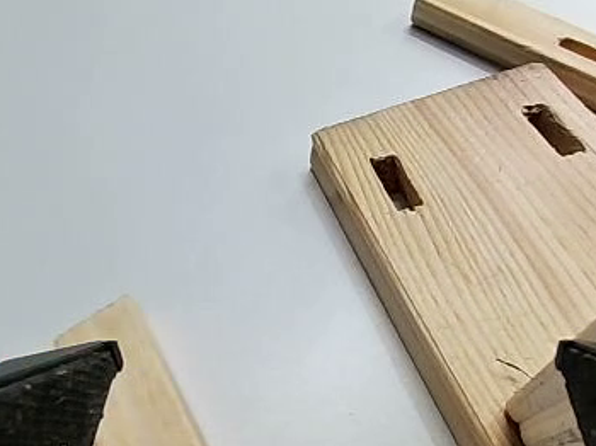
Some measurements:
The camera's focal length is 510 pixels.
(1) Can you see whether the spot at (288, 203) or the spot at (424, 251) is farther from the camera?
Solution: the spot at (288, 203)
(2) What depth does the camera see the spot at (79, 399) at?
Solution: about 0.083 meters
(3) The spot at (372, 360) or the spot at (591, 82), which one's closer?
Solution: the spot at (372, 360)
